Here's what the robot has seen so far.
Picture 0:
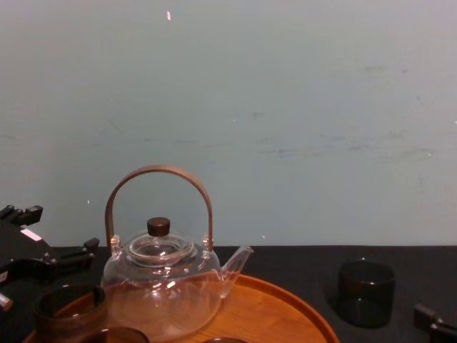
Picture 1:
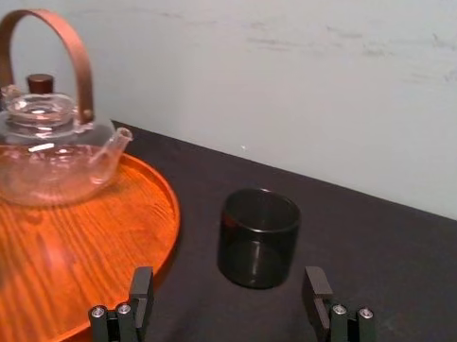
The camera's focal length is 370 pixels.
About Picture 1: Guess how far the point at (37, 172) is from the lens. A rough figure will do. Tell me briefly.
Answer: 353 mm.
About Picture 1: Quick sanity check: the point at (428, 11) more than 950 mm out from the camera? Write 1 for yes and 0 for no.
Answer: 0
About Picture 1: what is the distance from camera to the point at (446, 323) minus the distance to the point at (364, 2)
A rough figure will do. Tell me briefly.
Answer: -120 mm.
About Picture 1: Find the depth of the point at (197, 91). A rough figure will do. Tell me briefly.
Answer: 558 mm from the camera.
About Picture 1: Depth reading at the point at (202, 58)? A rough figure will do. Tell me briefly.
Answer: Approximately 534 mm.
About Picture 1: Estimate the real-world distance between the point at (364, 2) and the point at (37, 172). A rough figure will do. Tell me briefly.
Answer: Best guess: 395 mm.
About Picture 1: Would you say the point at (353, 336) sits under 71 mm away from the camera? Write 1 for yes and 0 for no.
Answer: 0
